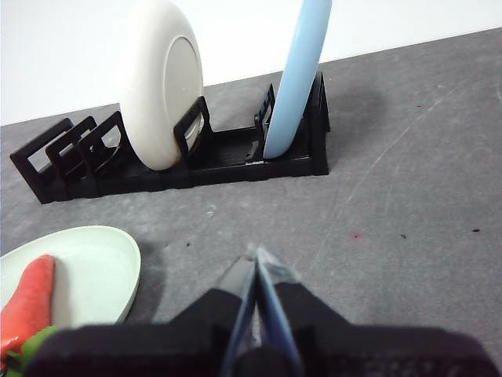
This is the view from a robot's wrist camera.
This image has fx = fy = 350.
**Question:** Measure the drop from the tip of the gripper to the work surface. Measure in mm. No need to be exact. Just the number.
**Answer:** 121

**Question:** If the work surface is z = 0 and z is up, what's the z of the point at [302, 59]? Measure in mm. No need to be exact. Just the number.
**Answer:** 131

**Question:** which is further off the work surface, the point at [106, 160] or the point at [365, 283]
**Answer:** point at [106, 160]

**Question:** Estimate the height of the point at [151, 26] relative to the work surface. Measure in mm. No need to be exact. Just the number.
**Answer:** 178

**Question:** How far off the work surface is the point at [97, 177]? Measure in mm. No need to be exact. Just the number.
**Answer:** 24

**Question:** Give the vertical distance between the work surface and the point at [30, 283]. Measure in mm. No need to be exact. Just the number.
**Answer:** 29

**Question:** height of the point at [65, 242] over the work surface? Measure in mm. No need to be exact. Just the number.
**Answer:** 18

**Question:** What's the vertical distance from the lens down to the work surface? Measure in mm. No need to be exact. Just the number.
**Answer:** 215

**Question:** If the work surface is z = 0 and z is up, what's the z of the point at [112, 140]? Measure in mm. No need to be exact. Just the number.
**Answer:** 25

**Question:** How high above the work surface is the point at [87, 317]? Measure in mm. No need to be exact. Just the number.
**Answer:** 0

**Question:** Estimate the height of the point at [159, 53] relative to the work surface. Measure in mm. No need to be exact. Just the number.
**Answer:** 153

